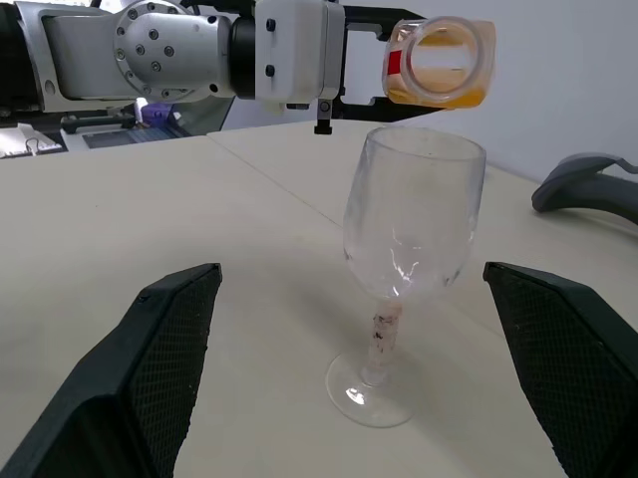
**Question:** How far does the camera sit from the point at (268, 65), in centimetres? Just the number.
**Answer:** 20.1

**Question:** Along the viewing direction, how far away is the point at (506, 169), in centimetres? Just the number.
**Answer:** 68.3

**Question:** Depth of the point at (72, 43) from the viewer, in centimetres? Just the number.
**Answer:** 22.4

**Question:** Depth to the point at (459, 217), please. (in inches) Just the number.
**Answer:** 7.4

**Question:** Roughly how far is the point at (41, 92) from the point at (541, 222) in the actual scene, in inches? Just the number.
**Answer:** 22.4

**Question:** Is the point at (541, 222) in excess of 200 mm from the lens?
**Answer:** yes

